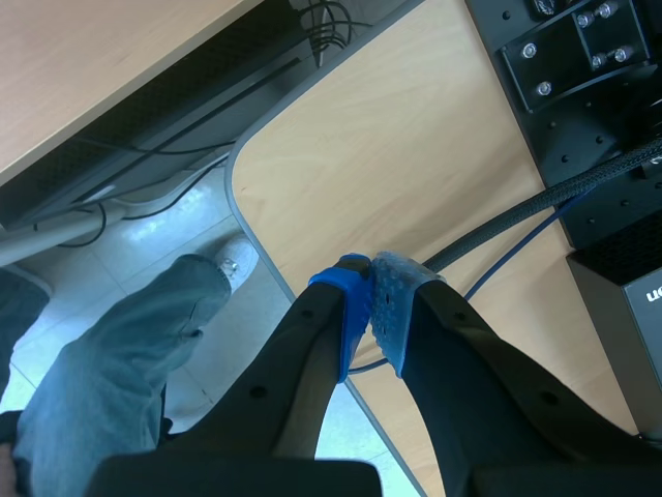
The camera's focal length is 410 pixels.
<question>Quick one: point (507, 353) or point (256, 270), which is farther out from the camera?</question>
<answer>Point (256, 270)</answer>
<question>Please compute the straight-line distance between point (215, 166) and point (394, 206). (in millimeters) A rough figure will do.</question>
<answer>785mm</answer>
<question>From the camera, how far is point (215, 166)? (in millimeters) A rough figure will do.</question>
<answer>1027mm</answer>
